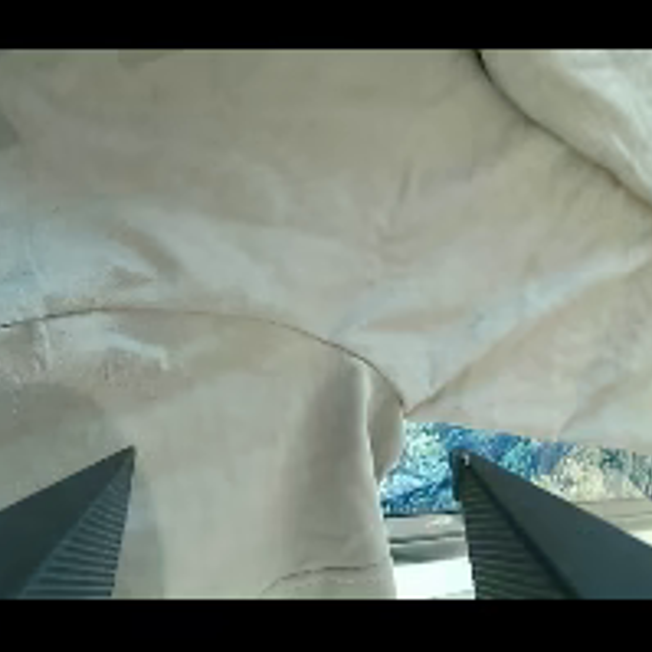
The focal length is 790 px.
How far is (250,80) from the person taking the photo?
0.923 ft

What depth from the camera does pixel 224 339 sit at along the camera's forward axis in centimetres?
29.5

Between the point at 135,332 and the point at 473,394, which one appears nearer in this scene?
the point at 135,332

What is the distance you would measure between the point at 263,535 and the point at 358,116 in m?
0.18

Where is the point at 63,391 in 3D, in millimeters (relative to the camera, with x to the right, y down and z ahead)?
(-85, 21, 252)

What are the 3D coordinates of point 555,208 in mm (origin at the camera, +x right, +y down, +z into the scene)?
(121, -62, 423)

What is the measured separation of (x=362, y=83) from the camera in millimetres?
315

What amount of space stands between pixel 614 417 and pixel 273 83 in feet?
1.17

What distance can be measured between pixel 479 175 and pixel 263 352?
0.470 feet

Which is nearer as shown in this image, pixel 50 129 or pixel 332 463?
pixel 50 129

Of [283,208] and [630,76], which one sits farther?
[630,76]

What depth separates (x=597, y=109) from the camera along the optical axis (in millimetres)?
409

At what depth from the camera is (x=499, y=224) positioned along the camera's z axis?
39.5cm

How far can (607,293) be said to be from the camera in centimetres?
48.2

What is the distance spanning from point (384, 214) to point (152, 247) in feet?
0.38

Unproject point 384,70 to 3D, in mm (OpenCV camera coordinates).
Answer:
(24, -104, 321)

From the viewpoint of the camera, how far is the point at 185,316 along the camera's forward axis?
0.28m

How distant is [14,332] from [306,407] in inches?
5.17

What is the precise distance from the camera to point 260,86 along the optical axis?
28.5 centimetres

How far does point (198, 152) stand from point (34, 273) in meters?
0.07

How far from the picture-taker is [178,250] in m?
0.28
